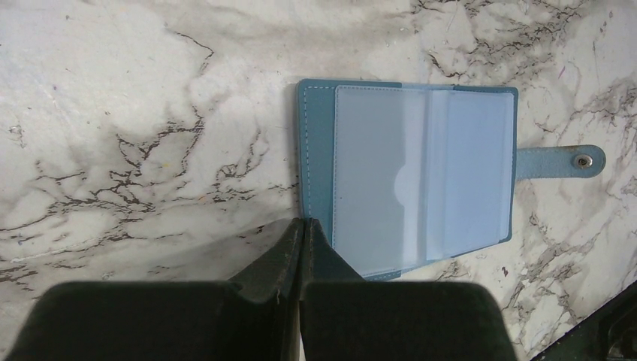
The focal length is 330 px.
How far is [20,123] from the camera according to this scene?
10.3 centimetres

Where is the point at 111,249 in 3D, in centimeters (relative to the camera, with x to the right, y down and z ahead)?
(-7.7, 2.4, 11.8)

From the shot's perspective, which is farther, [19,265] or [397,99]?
[397,99]

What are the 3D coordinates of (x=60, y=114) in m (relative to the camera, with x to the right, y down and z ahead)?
(-0.087, -0.023, 0.107)

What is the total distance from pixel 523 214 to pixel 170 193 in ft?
0.789

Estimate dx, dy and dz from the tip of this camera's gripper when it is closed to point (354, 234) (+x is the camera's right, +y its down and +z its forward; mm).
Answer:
(24, 7, 16)

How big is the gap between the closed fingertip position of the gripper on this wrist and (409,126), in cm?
7.6

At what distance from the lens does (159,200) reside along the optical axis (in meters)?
0.124

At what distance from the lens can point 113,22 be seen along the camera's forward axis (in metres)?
0.111

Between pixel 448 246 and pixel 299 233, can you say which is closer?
pixel 299 233

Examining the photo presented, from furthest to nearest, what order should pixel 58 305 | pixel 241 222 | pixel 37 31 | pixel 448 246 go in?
pixel 448 246 > pixel 241 222 > pixel 37 31 > pixel 58 305

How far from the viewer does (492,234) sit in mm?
216

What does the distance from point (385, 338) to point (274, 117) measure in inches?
4.82

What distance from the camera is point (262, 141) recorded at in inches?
5.53

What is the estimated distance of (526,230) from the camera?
9.69 inches

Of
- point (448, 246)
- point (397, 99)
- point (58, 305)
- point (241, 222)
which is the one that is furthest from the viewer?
point (448, 246)

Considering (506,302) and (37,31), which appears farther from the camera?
(506,302)

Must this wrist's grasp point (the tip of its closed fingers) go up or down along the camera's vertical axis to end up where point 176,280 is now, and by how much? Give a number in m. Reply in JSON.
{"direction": "down", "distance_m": 0.021}

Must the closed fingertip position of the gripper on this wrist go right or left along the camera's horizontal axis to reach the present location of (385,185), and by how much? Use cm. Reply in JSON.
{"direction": "right", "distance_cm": 4.1}

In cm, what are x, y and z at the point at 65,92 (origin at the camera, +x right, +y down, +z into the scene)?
(-8.5, -3.0, 10.7)

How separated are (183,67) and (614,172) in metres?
0.377

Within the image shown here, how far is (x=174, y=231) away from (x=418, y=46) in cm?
15.2

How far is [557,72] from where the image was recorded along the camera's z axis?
0.241 meters

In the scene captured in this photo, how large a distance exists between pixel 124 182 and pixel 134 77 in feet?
0.125

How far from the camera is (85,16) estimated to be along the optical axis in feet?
0.351

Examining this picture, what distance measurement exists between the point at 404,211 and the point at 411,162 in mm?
27

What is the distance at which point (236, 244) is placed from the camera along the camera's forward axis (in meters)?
0.140
